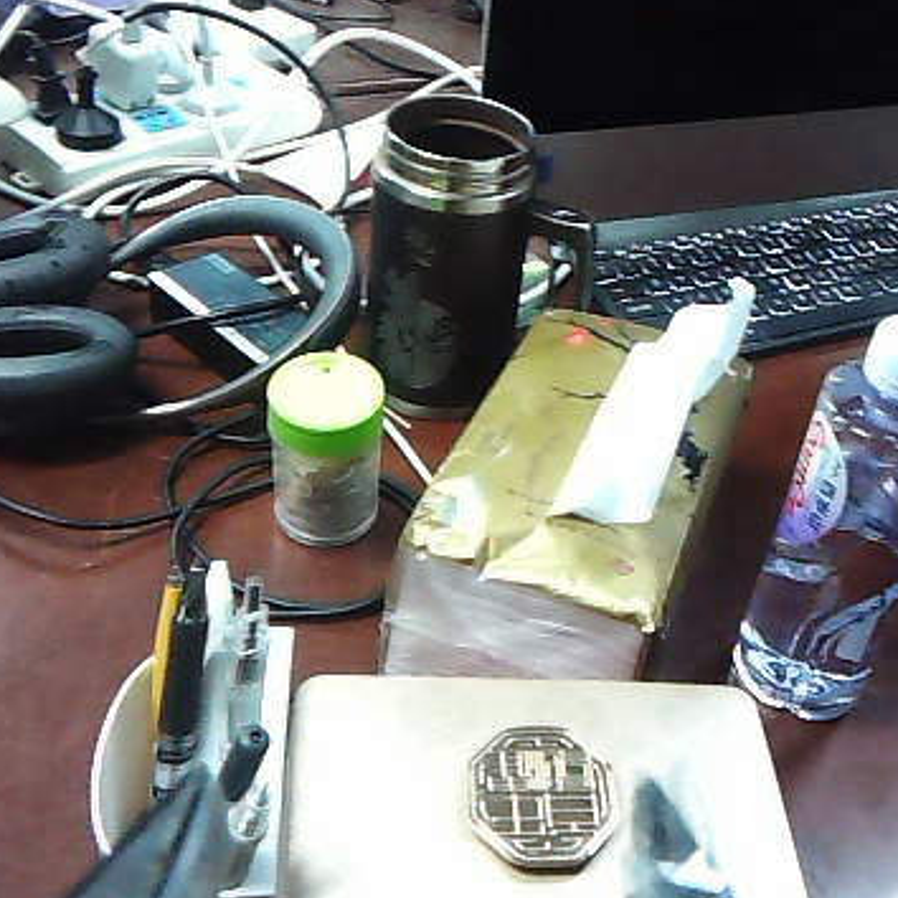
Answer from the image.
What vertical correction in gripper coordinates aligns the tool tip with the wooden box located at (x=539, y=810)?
Move the gripper 20.5 centimeters down.
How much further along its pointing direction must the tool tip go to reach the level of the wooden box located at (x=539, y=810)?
Roughly 15.3 centimeters.
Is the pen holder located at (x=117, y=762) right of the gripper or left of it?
Looks like left.
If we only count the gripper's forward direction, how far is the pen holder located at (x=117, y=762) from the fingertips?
About 15.4 centimeters.
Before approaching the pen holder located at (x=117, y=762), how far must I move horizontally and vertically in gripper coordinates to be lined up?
The gripper should go 11.0 centimeters left and 18.9 centimeters down.
